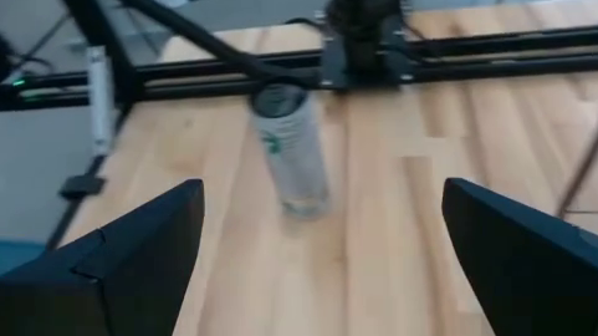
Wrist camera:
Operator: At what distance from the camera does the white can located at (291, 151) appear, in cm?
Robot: 35.7 cm
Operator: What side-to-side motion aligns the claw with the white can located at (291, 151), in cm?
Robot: 0.9 cm to the left
